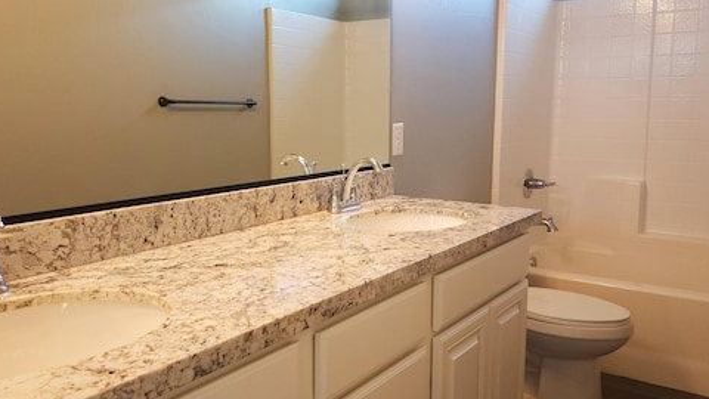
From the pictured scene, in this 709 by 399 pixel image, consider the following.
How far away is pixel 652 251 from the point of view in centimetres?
320

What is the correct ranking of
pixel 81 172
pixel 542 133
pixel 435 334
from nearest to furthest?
1. pixel 81 172
2. pixel 435 334
3. pixel 542 133

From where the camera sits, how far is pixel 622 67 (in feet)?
10.6

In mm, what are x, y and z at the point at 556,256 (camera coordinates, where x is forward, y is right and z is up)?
(3430, 1104, -311)

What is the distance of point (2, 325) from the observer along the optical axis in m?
1.01

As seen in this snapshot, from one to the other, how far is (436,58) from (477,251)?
1.00m

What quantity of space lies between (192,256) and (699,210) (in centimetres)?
274

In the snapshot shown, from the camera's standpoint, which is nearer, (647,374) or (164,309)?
(164,309)

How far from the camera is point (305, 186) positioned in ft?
6.05

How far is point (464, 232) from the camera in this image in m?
1.63

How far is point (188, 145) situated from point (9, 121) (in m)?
0.42

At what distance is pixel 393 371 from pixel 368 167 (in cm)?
91

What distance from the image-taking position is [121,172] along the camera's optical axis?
133 cm

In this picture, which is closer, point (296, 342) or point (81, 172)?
point (296, 342)

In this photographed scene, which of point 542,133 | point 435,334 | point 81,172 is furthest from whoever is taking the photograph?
point 542,133

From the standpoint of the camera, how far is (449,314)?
1.52 metres

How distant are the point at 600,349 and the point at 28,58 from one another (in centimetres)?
210

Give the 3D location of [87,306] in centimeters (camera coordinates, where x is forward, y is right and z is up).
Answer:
(108, -46, -19)

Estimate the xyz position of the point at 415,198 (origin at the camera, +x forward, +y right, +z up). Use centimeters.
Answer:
(221, 22, 0)

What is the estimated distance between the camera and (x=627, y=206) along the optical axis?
3252 mm

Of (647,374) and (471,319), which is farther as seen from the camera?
(647,374)

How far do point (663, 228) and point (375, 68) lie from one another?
6.50 feet

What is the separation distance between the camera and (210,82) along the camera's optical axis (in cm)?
151
